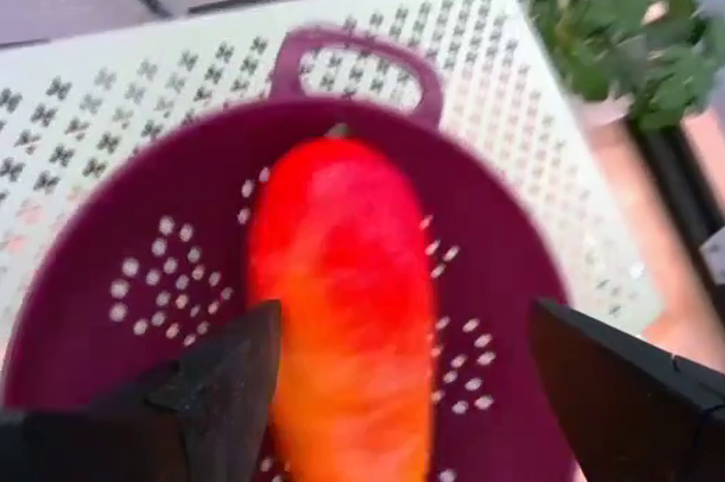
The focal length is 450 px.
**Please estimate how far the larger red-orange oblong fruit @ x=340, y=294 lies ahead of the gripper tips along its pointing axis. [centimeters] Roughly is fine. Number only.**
1

